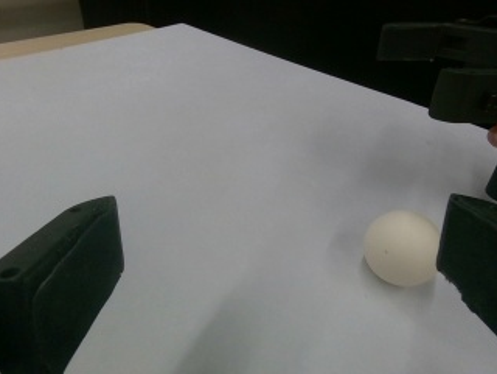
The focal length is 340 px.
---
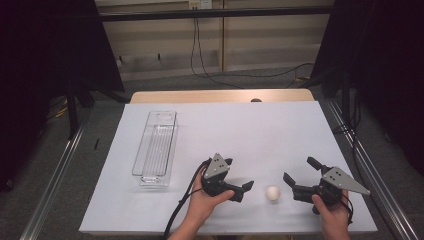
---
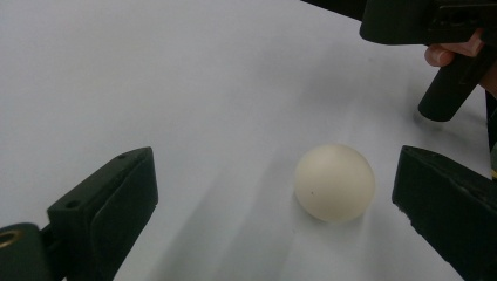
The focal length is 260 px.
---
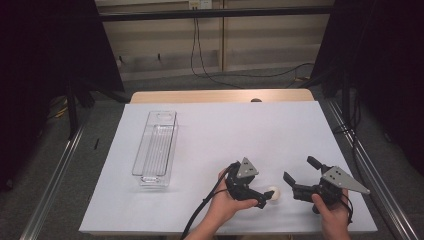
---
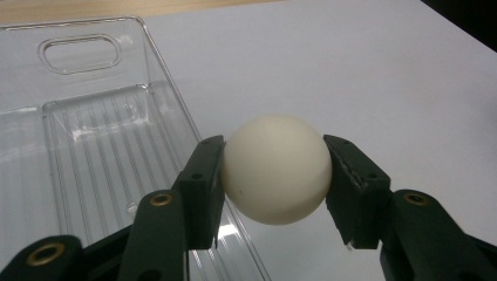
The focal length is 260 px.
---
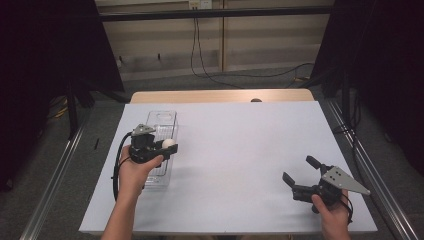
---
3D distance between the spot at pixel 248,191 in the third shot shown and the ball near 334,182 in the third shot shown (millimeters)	52
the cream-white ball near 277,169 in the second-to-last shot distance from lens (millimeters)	71
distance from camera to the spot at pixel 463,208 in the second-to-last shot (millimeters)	250
